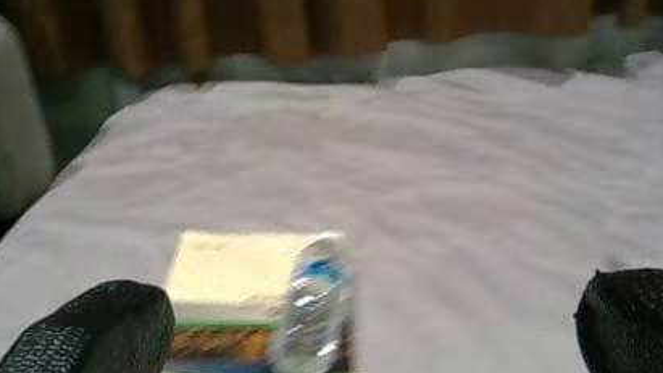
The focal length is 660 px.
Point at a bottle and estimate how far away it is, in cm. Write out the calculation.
Position in the image: (305, 341)
Edges: (284, 303), (344, 313)
Size in the image = √((344 − 284)² + (313 − 303)²) = 61 px
Physical size ≈ 5.7 cm
Depth = focal length × physical size ÷ size in the image = 660 × 5.7 ÷ 61 = 61.7 cm
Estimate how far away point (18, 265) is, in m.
0.787
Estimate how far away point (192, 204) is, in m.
0.883
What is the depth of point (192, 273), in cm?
71.9
